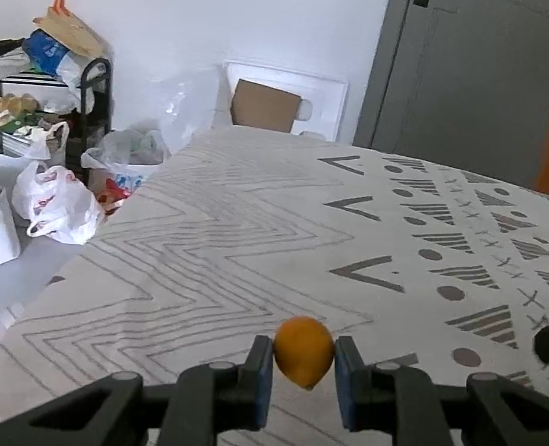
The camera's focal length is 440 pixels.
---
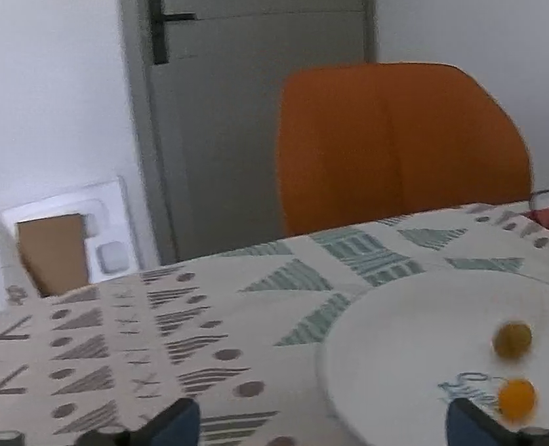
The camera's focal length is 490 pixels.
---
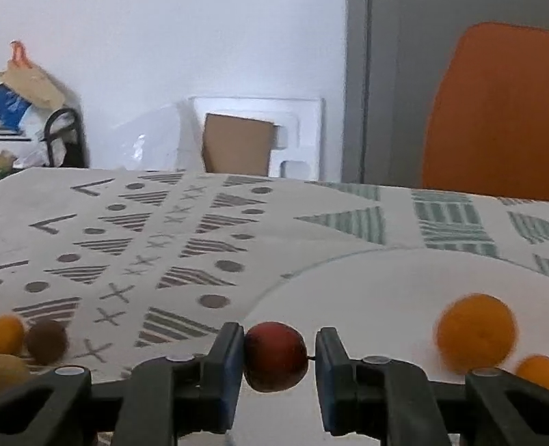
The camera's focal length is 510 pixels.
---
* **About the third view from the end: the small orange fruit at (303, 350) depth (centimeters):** 15
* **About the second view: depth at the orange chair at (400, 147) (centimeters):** 82
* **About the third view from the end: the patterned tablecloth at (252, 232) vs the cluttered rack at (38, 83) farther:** cluttered rack
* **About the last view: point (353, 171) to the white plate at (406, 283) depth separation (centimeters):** 145
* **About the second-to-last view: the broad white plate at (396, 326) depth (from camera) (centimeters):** 32
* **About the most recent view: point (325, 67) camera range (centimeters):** 162
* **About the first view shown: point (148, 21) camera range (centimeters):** 154
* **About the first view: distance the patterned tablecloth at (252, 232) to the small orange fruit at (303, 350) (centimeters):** 15
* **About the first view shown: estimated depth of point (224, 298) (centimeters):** 23
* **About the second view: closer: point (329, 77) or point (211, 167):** point (329, 77)
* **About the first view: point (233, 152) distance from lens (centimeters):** 40
